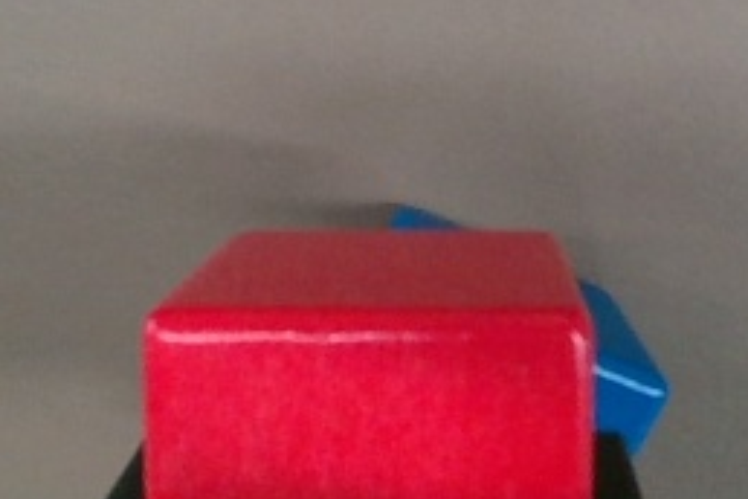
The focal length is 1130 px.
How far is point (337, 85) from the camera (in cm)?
22.7
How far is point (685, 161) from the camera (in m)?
0.24
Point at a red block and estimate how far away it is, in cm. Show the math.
Position in the image: (366, 398)
Edge pixels: (149, 484), (589, 484)
Apparent size = 589 - 149 = 440 px
Actual size ≈ 5.0 cm
Depth = focal length × actual size / apparent size = 1130 × 5.0 / 440 = 12.8 cm
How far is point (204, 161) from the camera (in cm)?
22.7
